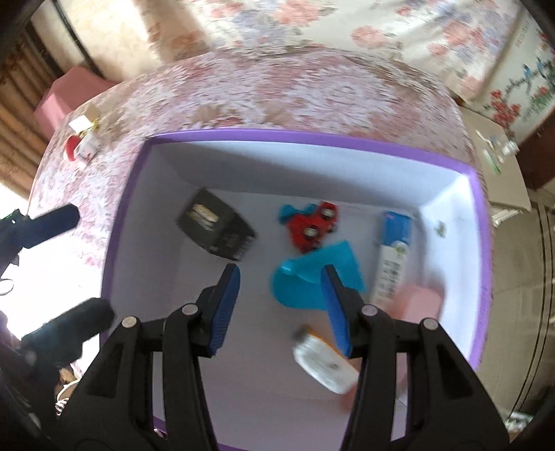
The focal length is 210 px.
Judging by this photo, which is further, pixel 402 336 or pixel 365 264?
pixel 365 264

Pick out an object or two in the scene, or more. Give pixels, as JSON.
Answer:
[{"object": "purple-rimmed box", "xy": [482, 243]}]

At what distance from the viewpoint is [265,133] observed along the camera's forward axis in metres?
0.146

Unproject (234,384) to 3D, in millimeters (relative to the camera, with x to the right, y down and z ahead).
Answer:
(-53, 191, 185)

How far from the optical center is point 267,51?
0.365 meters

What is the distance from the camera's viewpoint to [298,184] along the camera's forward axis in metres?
0.217

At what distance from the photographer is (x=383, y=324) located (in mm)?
66

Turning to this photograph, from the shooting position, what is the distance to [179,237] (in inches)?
9.17

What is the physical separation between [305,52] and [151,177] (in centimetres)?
40.1

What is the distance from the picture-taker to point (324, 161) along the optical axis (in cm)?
16.8

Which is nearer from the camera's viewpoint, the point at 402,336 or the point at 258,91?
the point at 402,336

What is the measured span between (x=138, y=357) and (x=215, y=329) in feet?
0.111

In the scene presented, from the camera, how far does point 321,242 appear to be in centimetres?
22.6

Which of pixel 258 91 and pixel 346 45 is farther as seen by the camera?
pixel 346 45

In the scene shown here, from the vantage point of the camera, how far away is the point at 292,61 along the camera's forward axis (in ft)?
1.127

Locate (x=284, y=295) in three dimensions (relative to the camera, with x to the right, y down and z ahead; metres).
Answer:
(0.003, 0.063, 0.164)

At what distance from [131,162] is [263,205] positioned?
0.261m

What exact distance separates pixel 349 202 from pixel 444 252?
0.123m
